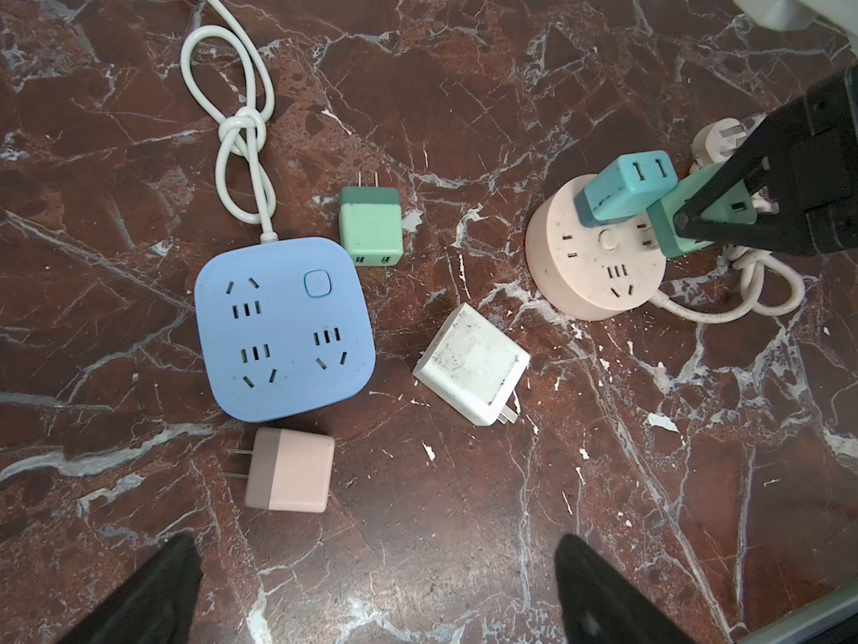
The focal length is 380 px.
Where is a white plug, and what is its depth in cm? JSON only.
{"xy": [472, 363], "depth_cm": 24.5}
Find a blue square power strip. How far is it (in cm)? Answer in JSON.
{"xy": [286, 328], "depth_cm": 22.8}
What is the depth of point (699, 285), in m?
0.33
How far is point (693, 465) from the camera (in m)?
0.30
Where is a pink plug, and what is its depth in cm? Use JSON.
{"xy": [289, 471], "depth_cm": 21.8}
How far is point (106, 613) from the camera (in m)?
0.07
